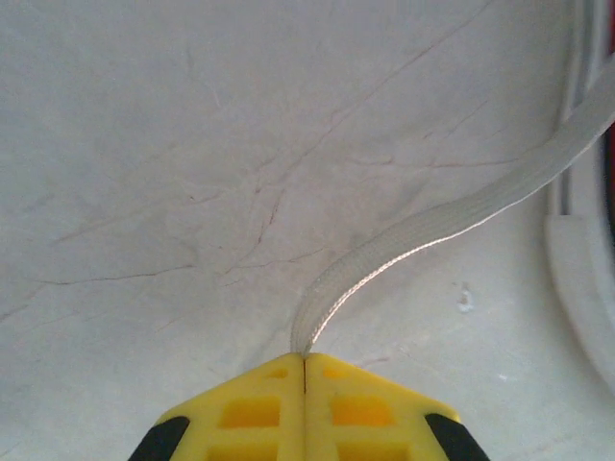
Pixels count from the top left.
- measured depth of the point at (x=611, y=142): 109 millimeters
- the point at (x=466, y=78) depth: 133 millimeters
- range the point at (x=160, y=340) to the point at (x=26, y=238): 65 millimeters
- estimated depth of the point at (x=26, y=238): 145 millimeters
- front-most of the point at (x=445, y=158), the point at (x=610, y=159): The point at (x=610, y=159)
